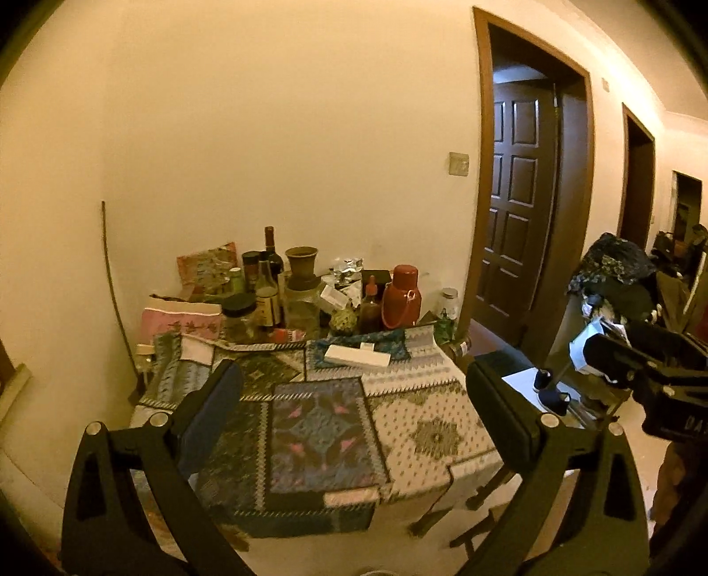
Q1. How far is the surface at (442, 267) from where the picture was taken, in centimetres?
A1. Depth: 105.5 centimetres.

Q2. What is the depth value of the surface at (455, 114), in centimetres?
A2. Close to 81.3 centimetres.

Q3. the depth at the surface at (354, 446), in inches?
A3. That's 16.7 inches.

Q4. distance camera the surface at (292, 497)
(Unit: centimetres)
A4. I'd estimate 32.5 centimetres.

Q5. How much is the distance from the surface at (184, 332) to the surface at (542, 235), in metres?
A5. Roughly 1.893 metres in a straight line.

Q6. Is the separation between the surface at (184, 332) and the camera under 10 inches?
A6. no

